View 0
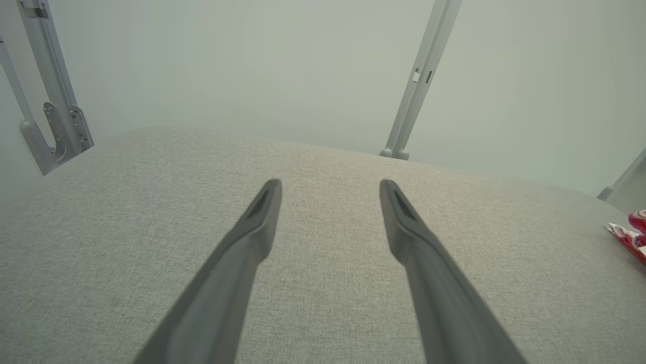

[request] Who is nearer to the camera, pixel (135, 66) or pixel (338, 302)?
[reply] pixel (338, 302)
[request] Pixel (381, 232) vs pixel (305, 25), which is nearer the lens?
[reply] pixel (381, 232)
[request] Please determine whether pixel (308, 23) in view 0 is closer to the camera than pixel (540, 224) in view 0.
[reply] no
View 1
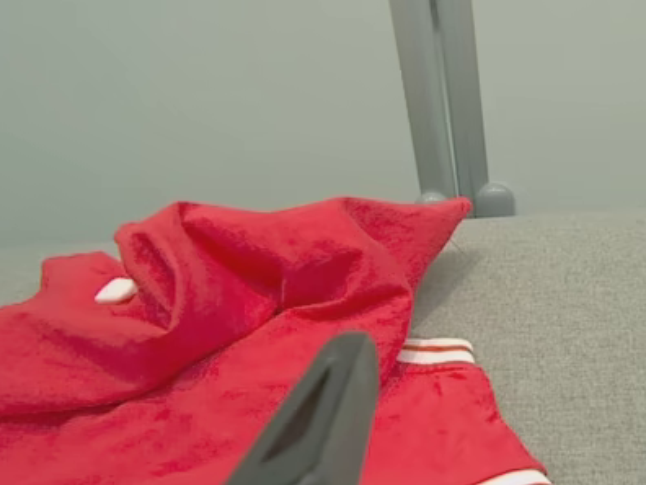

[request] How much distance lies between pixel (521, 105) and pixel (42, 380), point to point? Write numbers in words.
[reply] fifty centimetres
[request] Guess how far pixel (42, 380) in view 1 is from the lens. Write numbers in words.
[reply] thirty-four centimetres
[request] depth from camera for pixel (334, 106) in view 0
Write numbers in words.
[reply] sixty-eight centimetres
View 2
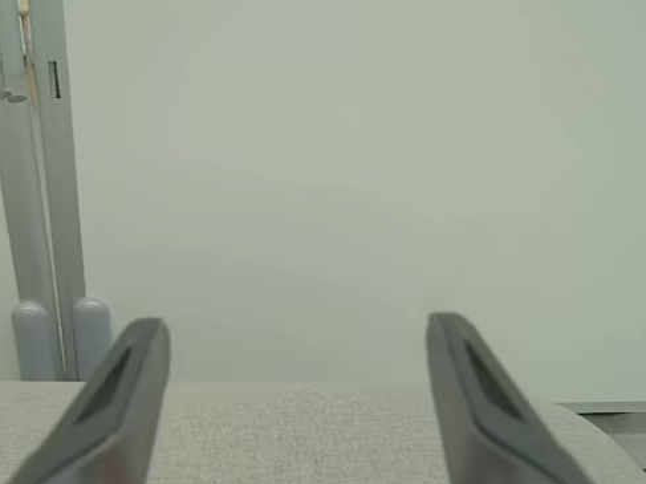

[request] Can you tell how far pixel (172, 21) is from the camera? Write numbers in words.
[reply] fifty-five centimetres
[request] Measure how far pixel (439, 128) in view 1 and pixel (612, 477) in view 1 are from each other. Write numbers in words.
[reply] fifty centimetres
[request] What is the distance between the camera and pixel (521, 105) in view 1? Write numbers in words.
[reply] seventy-one centimetres
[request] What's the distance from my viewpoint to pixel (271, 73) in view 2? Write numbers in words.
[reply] fifty-nine centimetres
